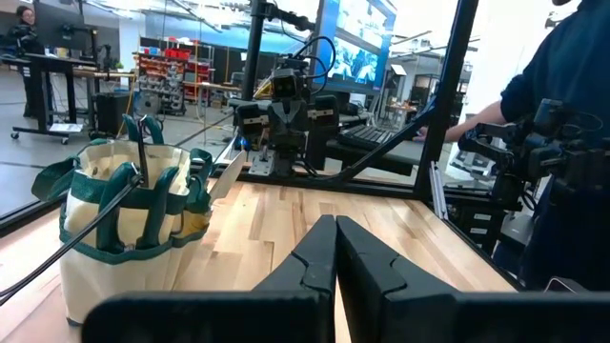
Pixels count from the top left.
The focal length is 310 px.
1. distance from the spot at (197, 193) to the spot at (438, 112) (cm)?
62.5 centimetres.
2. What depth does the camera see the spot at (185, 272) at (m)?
0.511 metres.
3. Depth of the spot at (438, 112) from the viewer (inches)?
29.7 inches.
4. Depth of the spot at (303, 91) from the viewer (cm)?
57.9 centimetres.
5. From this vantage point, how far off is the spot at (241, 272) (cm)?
53.3 centimetres.
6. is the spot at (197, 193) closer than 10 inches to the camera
No.
